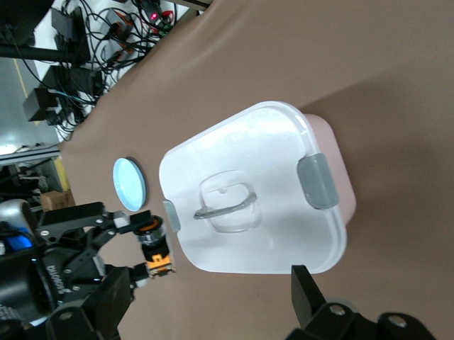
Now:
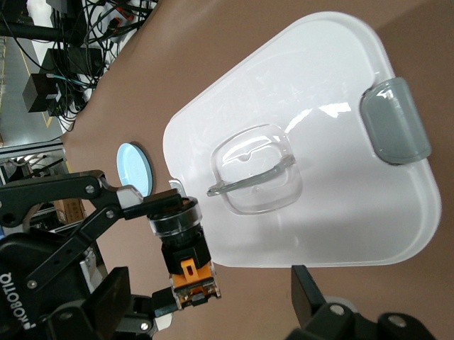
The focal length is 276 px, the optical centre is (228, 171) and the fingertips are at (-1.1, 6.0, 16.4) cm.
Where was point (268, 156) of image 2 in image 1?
[239, 192]
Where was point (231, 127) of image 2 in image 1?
[213, 168]
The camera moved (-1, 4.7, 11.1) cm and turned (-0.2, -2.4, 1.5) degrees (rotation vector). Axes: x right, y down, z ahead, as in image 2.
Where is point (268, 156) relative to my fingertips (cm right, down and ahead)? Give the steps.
In image 1: (239, 192)
Lens distortion: small
Without the rotation = (239, 192) rotated by (0.2, 2.4, -1.5) degrees = (251, 191)
Parallax in y = 191 - 156 = 35 px
Pixels from centre = 191 - 171 = 20 px
Depth = (focal length * move down - pixels from centre * move ahead) / parallax = (276 * 4.7 - 20 * 11.1) / 35 = (1297.2 - 222) / 35 = 1075.2 / 35 = 30.7 cm
Right of the camera = (x - centre x) * depth / focal length = (268 - 228) * 30.7 / 276 = 4.4 cm
Down from the camera = (y - centre y) * depth / focal length = (156 - 171) * 30.7 / 276 = -1.7 cm
From the fingertips = (right, down, depth) - fingertips = (4.4, -1.7, 30.7) - (-1.1, 6.0, 16.4) = (5.5, -7.7, 14.3) cm
Between the fingers? no
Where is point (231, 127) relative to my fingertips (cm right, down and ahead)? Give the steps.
In image 1: (213, 168)
Lens distortion: small
Without the rotation = (213, 168) rotated by (0.2, 2.4, -1.5) degrees = (224, 167)
Parallax in y = 167 - 127 = 40 px
Pixels from centre = 167 - 171 = -4 px
Depth = (focal length * move down - pixels from centre * move ahead) / parallax = (276 * 4.7 - (-4) * 11.1) / 40 = (1297.2 - (-44.4)) / 40 = 1341.6 / 40 = 33.5 cm
Right of the camera = (x - centre x) * depth / focal length = (231 - 228) * 33.5 / 276 = 0.4 cm
Down from the camera = (y - centre y) * depth / focal length = (127 - 171) * 33.5 / 276 = -5.3 cm
From the fingertips = (right, down, depth) - fingertips = (0.4, -5.3, 33.5) - (-1.1, 6.0, 16.4) = (1.5, -11.3, 17.1) cm
Between the fingers? no
